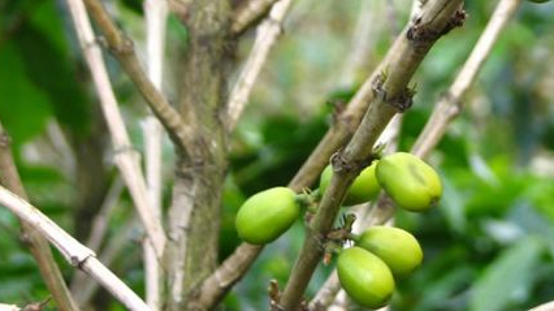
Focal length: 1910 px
> Determine the physical width of the coffee cherry at 410,181. (Unit: cm)
1.0 cm
> camera to the coffee cherry at 410,181 distance pls
[a] 53.4 cm
[b] 37.2 cm
[c] 25.9 cm
[d] 76.7 cm
[b]
> how long is the thing, the coffee cherry at 410,181
(Unit: cm)
1.4 cm
> What's the distance to the cluster of coffee cherries at 369,245 from the camera position?
[a] 22.2 cm
[b] 38.5 cm
[b]
> In the real world, how long is the cluster of coffee cherries at 369,245?
[a] 1.1 cm
[b] 2.1 cm
[c] 4.0 cm
[c]
